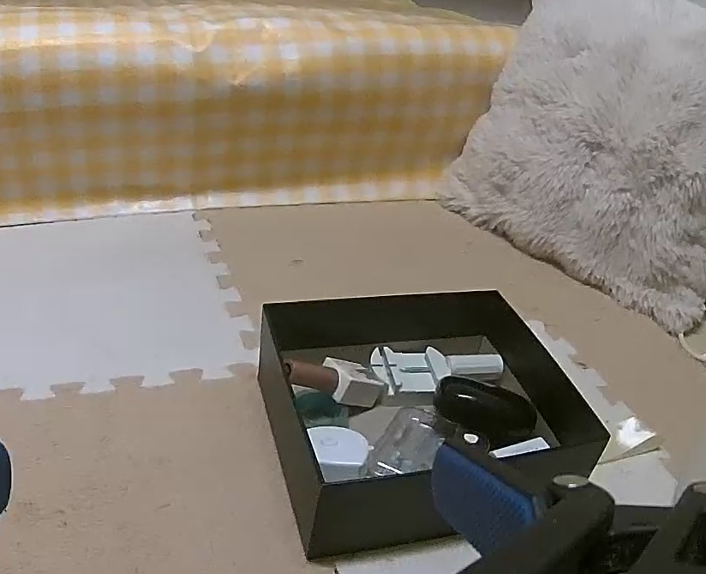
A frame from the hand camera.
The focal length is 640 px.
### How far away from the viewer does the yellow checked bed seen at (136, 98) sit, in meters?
0.606 m.

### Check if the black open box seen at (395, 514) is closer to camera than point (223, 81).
Yes.

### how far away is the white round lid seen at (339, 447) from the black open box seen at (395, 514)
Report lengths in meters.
Around 0.067 m, point to point.

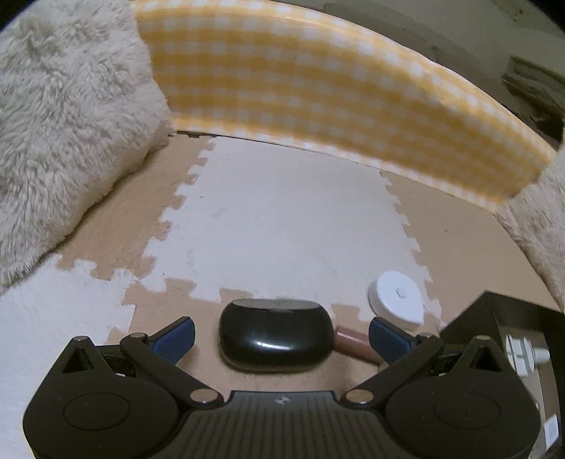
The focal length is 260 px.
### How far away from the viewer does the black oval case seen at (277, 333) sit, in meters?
0.162 m.

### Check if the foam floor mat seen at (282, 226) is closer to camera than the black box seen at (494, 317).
No.

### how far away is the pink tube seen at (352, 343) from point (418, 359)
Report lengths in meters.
Around 0.109 m, point to point.

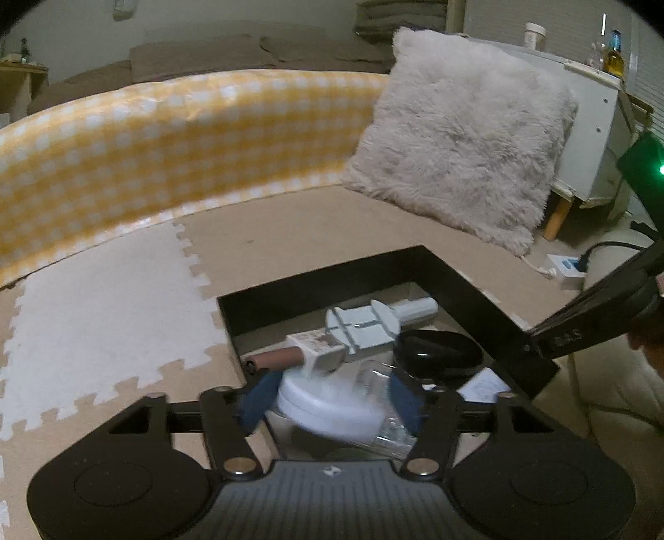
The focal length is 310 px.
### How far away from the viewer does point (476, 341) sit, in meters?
0.254 m.

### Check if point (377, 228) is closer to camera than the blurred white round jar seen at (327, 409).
No.

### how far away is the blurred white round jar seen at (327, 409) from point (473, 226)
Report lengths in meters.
Around 0.431 m, point to point.

